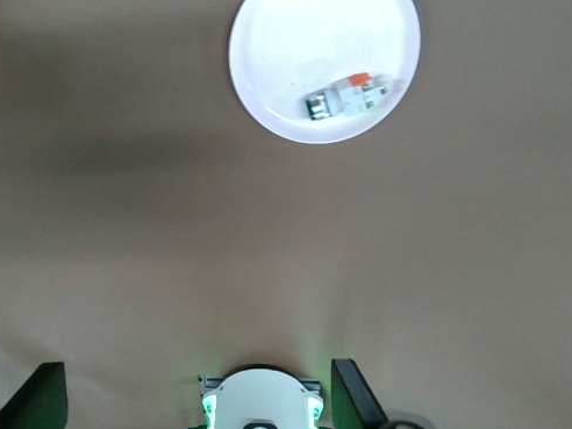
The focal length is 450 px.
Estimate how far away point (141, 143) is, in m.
0.52
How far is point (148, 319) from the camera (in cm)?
65.3
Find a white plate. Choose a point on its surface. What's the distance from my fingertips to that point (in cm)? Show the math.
Where the fingertips would meet: pixel (198, 369), depth ≈ 16.4 cm
White plate: pixel (330, 16), depth ≈ 43.6 cm
Forward = object depth − fingertip depth = 43.6 − 16.4 = 27.2 cm
Right of the fingertips ≈ 11.0 cm
Down from the fingertips ≈ -24.3 cm
Distance = √(forward² + right² + down²) = √(27.2² + 11.0² + (-24.3)²) = 38.1 cm
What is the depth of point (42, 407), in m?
0.13
